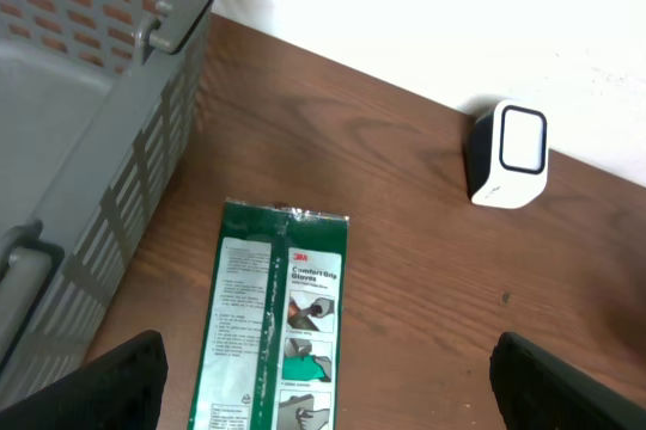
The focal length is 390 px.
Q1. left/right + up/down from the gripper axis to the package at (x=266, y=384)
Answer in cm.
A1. left 5.9 centimeters, then down 24.2 centimeters

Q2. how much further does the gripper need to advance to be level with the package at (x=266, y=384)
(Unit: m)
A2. 0.196 meters

